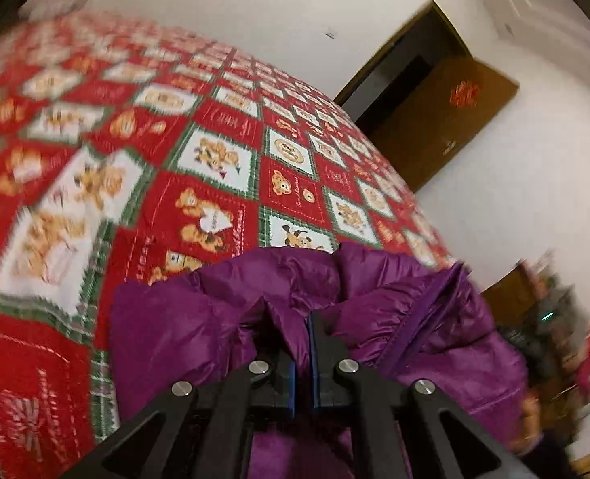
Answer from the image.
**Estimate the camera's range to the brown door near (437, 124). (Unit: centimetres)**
Approximately 179.7cm.

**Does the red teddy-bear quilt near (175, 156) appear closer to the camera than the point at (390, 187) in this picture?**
Yes.

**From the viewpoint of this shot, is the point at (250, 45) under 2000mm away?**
Yes.

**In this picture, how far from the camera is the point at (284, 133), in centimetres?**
Approximately 32.9cm.

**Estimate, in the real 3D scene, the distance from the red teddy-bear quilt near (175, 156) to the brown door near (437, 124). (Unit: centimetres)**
Straight line: 232.2cm.

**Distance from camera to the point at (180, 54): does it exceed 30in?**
No.

